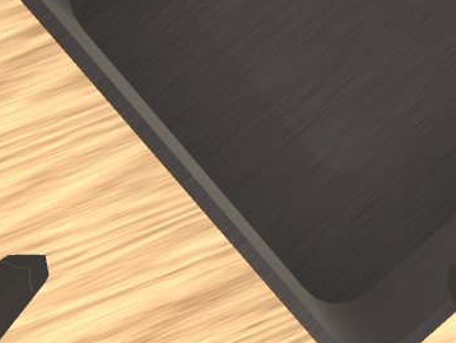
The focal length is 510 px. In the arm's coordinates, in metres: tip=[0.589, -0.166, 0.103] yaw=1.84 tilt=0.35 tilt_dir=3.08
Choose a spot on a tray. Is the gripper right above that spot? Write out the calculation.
Tray: pixel (375, 61)
Where the gripper would land: (246, 255)
Gap right in the image: about 0.041 m
Gap up in the image: about 0.055 m
Image right, in the arm's axes = (cos(yaw), sin(yaw)) = (cos(1.84), sin(1.84)) = (-0.266, 0.964)
Image up, in the arm's axes = (-sin(yaw), cos(yaw)) = (-0.964, -0.266)
Move = gap right * image right + gap up * image up = 0.041 * (-0.266, 0.964) + 0.055 * (-0.964, -0.266) = (-0.064, 0.025) m
New position = tip + move = (0.589, -0.166) + (-0.064, 0.025) = (0.525, -0.141) m
Distance to move = sqrt((-0.064)^2 + 0.025^2) = 0.069 m
Lined up (within 0.02 m)? 0.069 >= 0.02, so no
